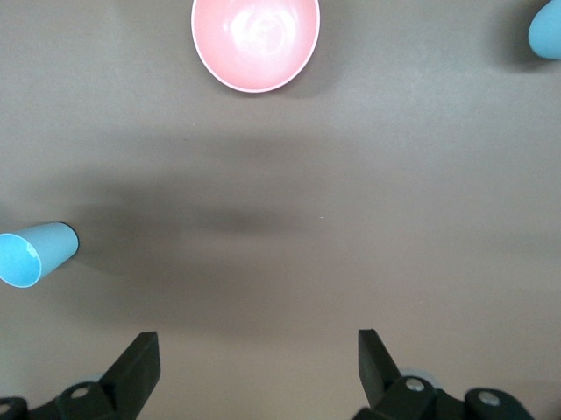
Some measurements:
- What lateral offset separates the cup located at <57, 244> from the gripper's fingertips?
- Left by 0.300 metres.
- Before grasping the pink bowl located at <254, 44>, should you move the gripper right? Write 1 for yes and 0 for no.
- 0
- From the fingertips, how far forward (along the gripper axis) is the pink bowl located at <254, 44>?
- 0.255 metres.
- How far into the scene is the cup located at <57, 244>, counting from the camera?
- 0.468 metres.
